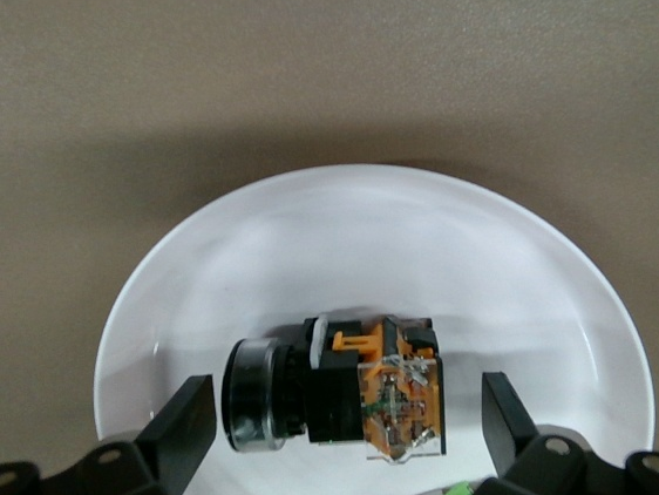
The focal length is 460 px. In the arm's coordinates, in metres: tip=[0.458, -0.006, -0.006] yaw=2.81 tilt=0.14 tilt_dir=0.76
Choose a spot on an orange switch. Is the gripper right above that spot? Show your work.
Orange switch: at (340, 384)
Where the gripper would land: (347, 381)
Error right in the image ≈ 0.002 m
Error up in the image ≈ 0.018 m
Image right, in the arm's axes = (cos(yaw), sin(yaw)) = (cos(2.81), sin(2.81)) = (-0.946, 0.326)
Image up, in the arm's axes = (-sin(yaw), cos(yaw)) = (-0.326, -0.946)
Move = error right × image right + error up × image up = 0.002 × (-0.946, 0.326) + 0.018 × (-0.326, -0.946) = (-0.008, -0.016) m
New position = tip + move = (0.458, -0.006) + (-0.008, -0.016) = (0.450, -0.022) m
Length of the move = √((-0.008)² + (-0.016)²) = 0.018 m
Lined up (within 0.02 m)? 0.018 < 0.02, so yes
